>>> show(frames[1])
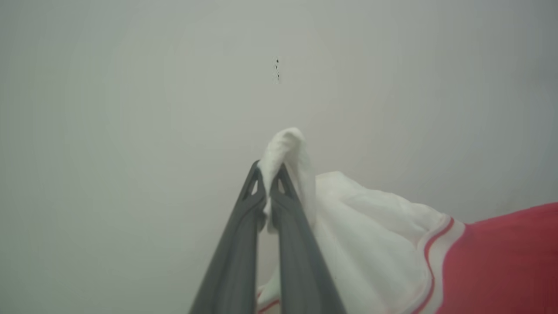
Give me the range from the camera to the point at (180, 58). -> Around 0.420m
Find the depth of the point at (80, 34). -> Around 0.353m
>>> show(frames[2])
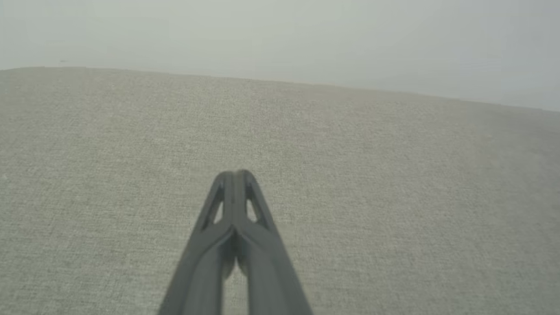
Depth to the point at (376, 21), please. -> Around 0.600m
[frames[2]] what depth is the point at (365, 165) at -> Around 0.305m
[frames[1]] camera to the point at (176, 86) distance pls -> Around 0.423m
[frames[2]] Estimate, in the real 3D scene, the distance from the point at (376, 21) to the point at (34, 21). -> Around 0.647m
